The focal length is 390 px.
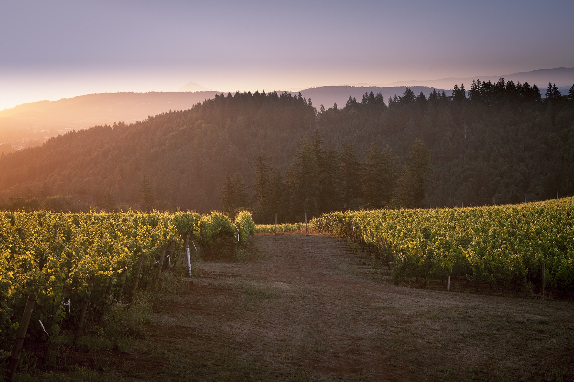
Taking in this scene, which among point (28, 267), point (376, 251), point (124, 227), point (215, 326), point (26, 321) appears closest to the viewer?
point (26, 321)

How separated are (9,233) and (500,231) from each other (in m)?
20.8

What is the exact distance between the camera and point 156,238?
45.3 feet

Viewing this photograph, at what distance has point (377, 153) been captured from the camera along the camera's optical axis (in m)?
66.2

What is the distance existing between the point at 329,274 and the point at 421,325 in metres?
8.43

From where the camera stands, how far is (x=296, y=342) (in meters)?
9.24

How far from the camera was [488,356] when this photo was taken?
8.57 metres

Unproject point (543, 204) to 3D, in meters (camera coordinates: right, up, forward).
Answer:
(22.94, -1.22, 35.16)

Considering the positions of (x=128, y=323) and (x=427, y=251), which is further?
(x=427, y=251)

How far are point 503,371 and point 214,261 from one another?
15.3 m

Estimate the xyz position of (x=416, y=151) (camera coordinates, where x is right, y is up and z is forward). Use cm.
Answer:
(2403, 744, 7306)

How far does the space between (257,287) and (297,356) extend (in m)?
5.81

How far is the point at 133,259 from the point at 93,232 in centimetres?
463

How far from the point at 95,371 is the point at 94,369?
0.21 meters

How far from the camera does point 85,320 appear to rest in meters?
8.40

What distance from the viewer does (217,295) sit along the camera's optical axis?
506 inches

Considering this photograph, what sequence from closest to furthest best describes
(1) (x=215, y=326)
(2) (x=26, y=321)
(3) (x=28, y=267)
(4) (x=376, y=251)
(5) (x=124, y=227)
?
(2) (x=26, y=321) < (3) (x=28, y=267) < (1) (x=215, y=326) < (5) (x=124, y=227) < (4) (x=376, y=251)

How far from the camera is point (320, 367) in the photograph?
7922mm

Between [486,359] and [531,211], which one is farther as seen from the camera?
[531,211]

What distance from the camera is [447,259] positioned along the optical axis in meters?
15.4

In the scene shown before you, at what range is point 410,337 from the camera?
9.80m

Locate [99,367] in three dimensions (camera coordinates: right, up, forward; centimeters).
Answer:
(-315, -297, 661)

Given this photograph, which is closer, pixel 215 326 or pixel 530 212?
pixel 215 326
